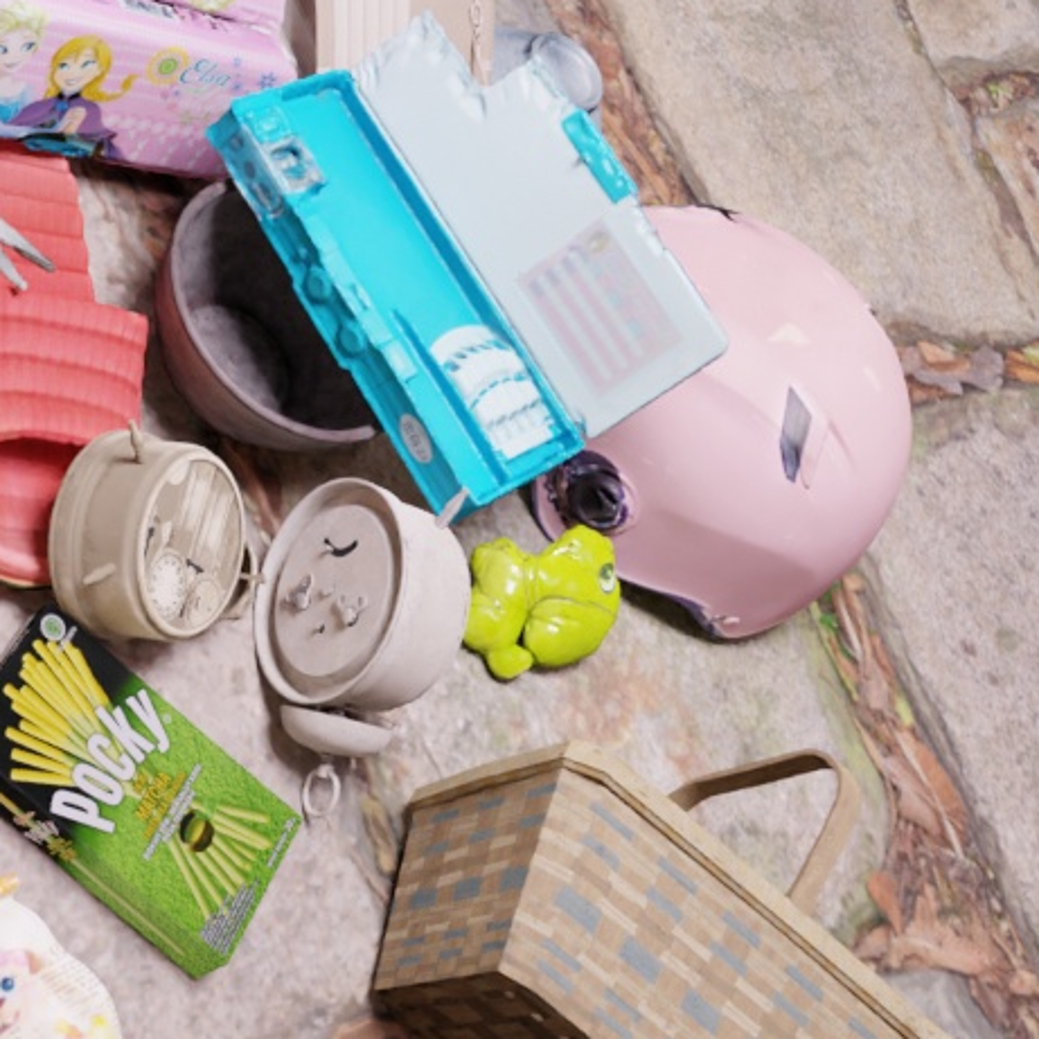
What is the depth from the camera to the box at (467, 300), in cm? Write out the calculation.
Opposite edges: (322, 70), (566, 462)
Physical size parallel to the image plane ≈ 22.5 cm
Size in the image = sqrt((566 - 322)^2 + (462 - 70)^2) = 462 px
Focal length ≈ 2070 px
Depth = focal length * physical size / size in the image = 2070 * 22.5 / 462 = 100.8 cm
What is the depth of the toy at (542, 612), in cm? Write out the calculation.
Opposite edges: (469, 601), (621, 601)
Physical size parallel to the image plane ≈ 7.7 cm
Size in the image = 621 - 469 = 152 px
Depth = focal length * physical size / size in the image = 2070 * 7.7 / 152 = 104.9 cm
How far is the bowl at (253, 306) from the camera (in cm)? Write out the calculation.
Opposite edges: (189, 199), (341, 450)
Physical size parallel to the image plane ≈ 14.4 cm
Size in the image = sqrt((341 - 189)^2 + (450 - 199)^2) = 293 px
Depth = focal length * physical size / size in the image = 2070 * 14.4 / 293 = 101.7 cm
